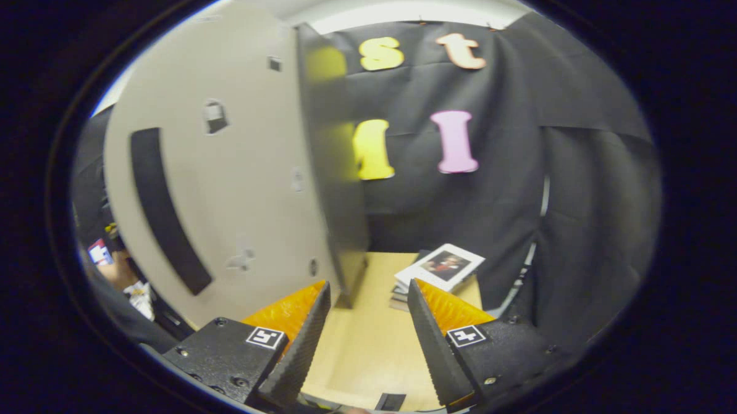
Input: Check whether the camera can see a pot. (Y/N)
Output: N
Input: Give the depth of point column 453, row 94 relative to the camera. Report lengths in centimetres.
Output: 67.4 centimeters
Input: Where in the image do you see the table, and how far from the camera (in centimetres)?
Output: column 370, row 337, 43.1 centimeters
